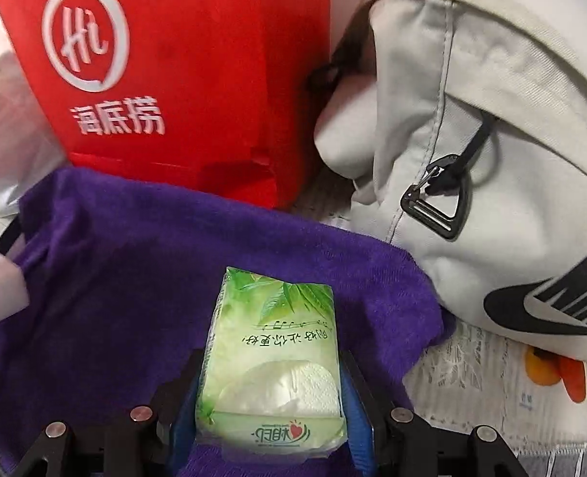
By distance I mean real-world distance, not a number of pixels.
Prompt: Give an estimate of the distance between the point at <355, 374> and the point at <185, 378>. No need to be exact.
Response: Approx. 58 mm

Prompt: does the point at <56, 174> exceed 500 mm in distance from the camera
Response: No

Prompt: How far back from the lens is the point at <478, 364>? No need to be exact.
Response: Approx. 150 mm

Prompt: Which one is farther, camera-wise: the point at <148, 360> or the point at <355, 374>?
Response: The point at <148, 360>

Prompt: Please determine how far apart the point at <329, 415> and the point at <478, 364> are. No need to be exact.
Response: Approx. 126 mm

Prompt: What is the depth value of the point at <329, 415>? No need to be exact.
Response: Approx. 85 mm

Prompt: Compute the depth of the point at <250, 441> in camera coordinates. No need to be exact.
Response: Approx. 77 mm

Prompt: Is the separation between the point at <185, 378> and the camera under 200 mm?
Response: Yes

